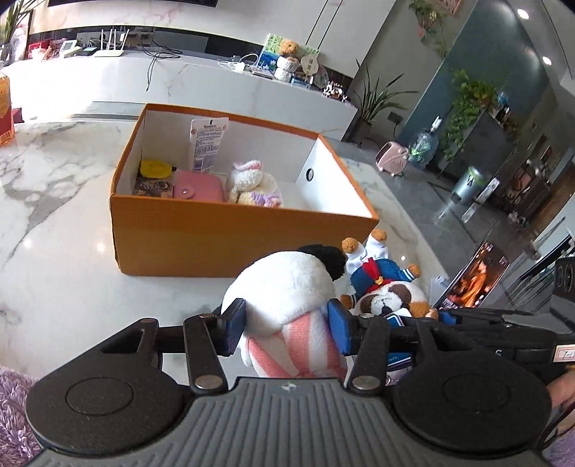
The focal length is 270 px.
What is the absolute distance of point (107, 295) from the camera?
8.83 inches

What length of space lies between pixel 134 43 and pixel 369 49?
5.530 feet

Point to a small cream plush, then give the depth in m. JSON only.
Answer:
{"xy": [254, 183], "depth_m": 0.336}

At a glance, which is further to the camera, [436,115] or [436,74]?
[436,115]

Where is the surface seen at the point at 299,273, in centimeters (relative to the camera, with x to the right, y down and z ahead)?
(0.6, 1.8, 14.3)

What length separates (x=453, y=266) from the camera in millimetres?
1413

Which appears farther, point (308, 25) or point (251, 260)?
point (308, 25)

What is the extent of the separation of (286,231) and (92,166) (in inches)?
13.06

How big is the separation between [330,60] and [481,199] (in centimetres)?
265.2

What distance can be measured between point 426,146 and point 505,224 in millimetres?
2038

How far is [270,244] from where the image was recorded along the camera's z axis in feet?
0.866

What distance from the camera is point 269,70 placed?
1.593 metres

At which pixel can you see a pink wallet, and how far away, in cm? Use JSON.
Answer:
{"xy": [198, 188], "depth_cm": 35.8}

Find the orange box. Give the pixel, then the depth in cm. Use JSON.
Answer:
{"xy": [230, 231], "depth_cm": 23.5}

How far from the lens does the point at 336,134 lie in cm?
191.6

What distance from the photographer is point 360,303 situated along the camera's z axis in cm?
23.1

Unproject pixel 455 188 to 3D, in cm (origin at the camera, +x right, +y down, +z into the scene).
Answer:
(177.9, -54.3, 242.0)

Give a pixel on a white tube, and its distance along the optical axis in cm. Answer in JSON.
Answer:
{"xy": [207, 144], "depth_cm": 36.6}

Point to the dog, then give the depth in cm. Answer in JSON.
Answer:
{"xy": [387, 292], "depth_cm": 21.6}

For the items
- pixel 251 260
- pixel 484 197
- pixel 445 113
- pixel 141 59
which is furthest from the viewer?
pixel 484 197

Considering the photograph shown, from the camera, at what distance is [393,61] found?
1.728 metres

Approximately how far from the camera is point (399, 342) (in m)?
0.088
